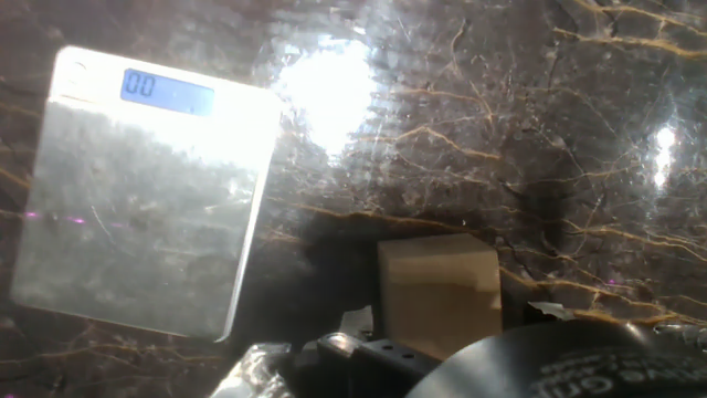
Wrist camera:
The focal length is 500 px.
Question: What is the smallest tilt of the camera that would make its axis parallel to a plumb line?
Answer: approximately 5 deg

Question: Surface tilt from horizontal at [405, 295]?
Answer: approximately 5 deg

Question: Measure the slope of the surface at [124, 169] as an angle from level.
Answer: approximately 3 deg

